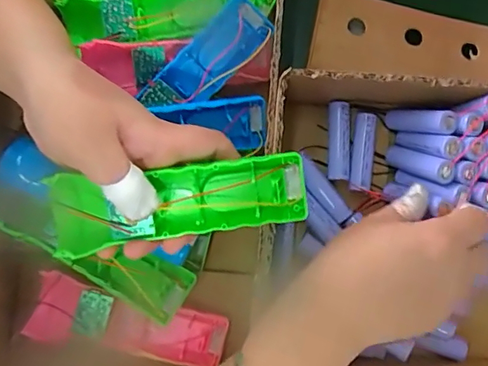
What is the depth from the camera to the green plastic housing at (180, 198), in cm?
28.9
